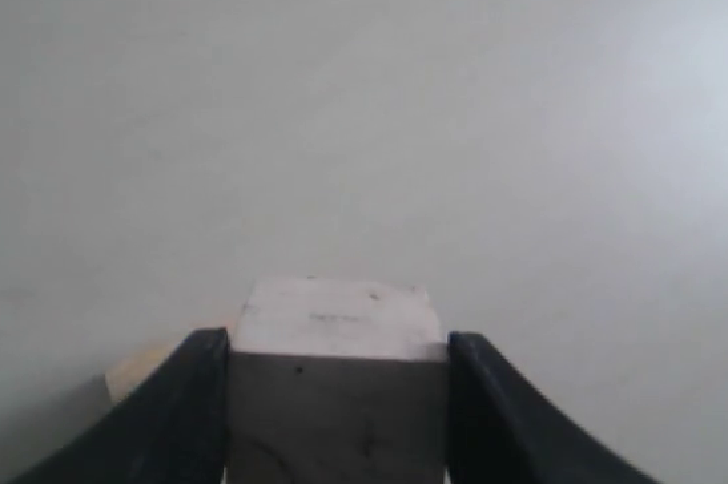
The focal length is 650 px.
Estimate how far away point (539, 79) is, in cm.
48.8
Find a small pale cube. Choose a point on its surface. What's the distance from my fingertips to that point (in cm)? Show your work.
Where the fingertips would meet: pixel (345, 379), depth ≈ 12.0 cm
Small pale cube: pixel (337, 394), depth ≈ 9.8 cm
Forward = object depth − fingertip depth = 9.8 − 12.0 = -2.2 cm
Right of the fingertips ≈ -0.2 cm
Down from the fingertips ≈ -0.4 cm
Total distance = √(forward² + right² + down²) = √((-2.2)² + (-0.2)² + (-0.4)²) = 2.2 cm
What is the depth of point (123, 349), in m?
0.392
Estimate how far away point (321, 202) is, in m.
0.434
